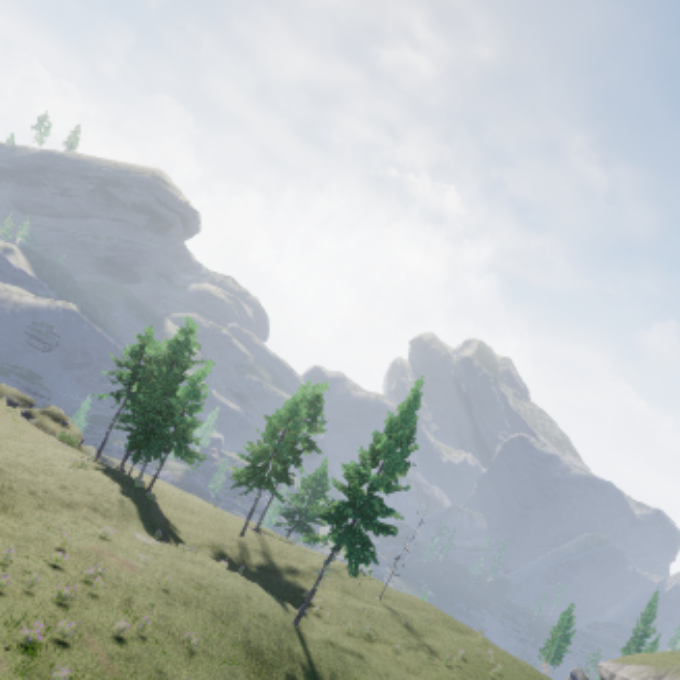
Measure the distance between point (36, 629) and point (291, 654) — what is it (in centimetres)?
1442

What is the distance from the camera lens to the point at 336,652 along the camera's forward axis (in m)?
36.1

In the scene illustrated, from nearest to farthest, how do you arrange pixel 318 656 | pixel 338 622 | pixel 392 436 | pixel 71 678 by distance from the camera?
pixel 71 678 < pixel 318 656 < pixel 392 436 < pixel 338 622

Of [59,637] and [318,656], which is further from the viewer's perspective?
[318,656]

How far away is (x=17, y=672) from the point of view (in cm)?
1998

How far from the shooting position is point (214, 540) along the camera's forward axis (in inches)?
1983

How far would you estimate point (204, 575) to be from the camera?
120ft

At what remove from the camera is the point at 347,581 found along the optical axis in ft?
174

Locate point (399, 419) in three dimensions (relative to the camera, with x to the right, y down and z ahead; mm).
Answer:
(3564, 4766, 37312)

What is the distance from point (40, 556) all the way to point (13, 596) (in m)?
4.71

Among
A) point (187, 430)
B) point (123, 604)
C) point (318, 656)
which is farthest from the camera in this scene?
point (187, 430)

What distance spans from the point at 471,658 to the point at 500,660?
3523 millimetres

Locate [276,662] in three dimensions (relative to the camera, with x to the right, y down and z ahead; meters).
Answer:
(-2.92, 15.97, 32.06)

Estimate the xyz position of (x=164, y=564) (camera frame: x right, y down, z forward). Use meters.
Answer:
(-8.85, 11.99, 35.47)

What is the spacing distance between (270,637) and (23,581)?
1239cm

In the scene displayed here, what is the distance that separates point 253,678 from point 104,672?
8.75 metres

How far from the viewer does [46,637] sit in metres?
23.3

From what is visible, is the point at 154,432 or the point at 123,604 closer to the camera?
the point at 123,604

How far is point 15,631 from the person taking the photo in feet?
73.9

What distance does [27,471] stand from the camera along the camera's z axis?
1583 inches

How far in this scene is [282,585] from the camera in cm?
4636

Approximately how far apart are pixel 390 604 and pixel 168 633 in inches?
1090
